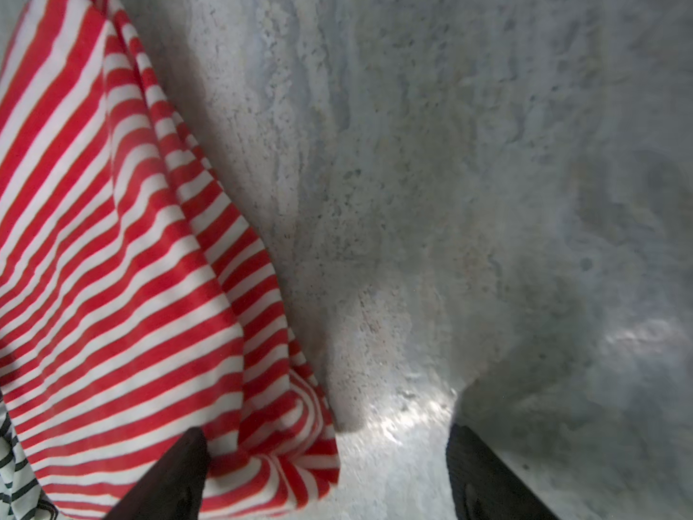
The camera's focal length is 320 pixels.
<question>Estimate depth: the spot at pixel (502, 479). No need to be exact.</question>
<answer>Estimated at 0.07 m.</answer>
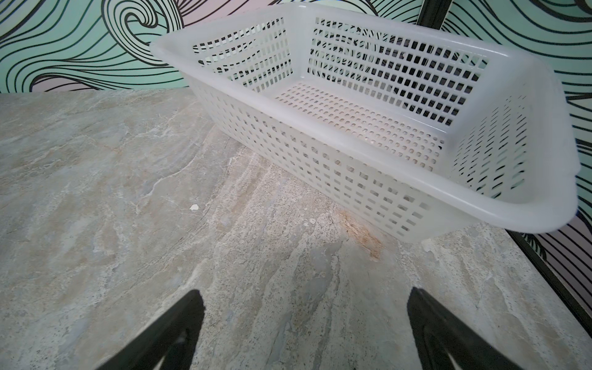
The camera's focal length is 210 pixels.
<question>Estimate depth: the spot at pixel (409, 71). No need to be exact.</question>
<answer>Estimated at 0.28 m.</answer>
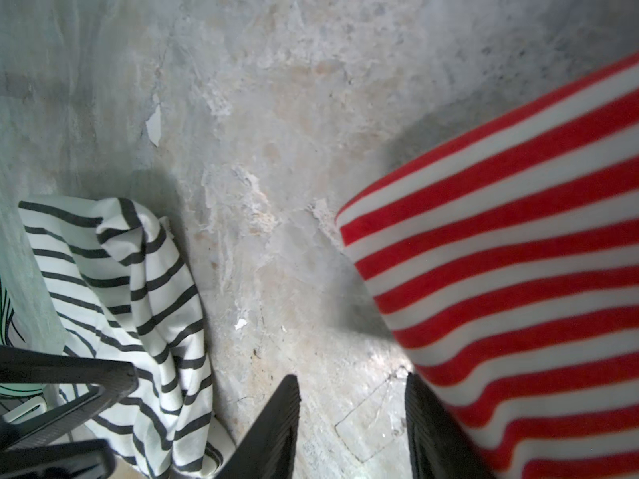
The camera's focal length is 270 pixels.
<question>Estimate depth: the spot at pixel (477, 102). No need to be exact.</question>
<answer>Estimated at 0.07 m.</answer>
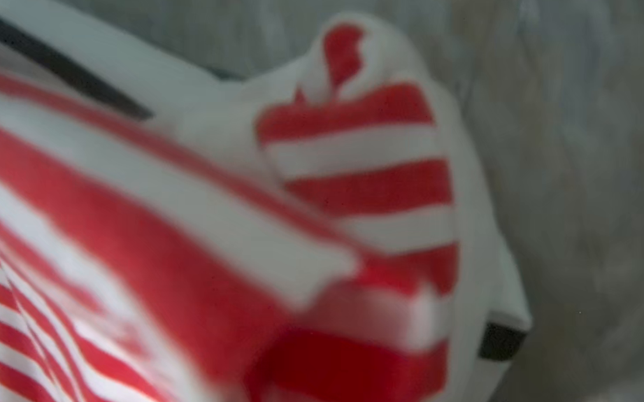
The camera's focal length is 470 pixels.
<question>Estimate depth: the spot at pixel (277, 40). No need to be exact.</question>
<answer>Estimated at 0.11 m.</answer>
